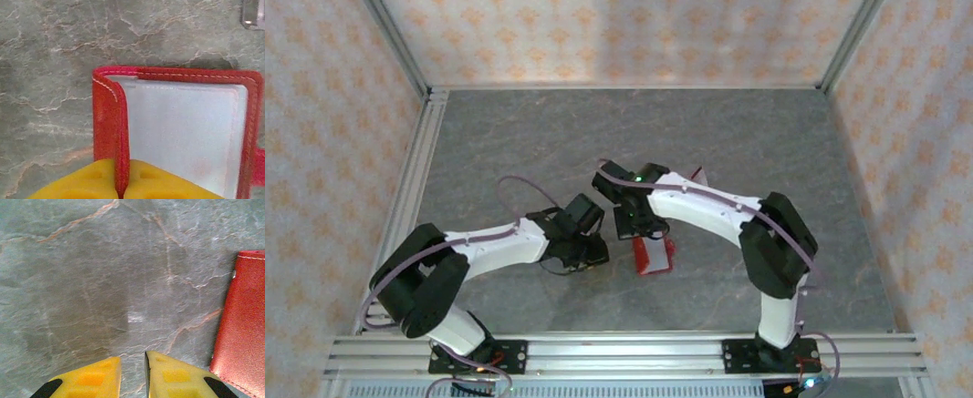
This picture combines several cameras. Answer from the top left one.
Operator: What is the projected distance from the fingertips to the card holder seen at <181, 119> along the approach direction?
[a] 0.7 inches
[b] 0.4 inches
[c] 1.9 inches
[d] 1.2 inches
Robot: c
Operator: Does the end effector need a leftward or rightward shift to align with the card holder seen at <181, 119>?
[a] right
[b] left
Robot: a
